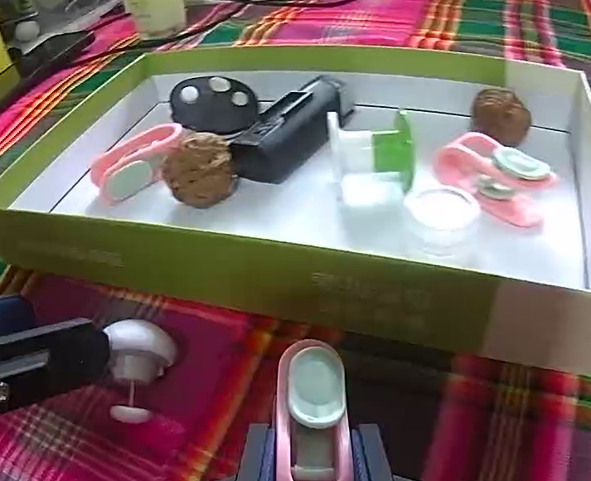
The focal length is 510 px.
In camera coordinates, the point at <84, 154> has a depth of 0.25 m.
From the look of it, the point at <244, 356> is 0.16 m from the camera.
Checking the point at <40, 293> against the point at <131, 416>, the farther from the camera turns out to be the point at <40, 293>.
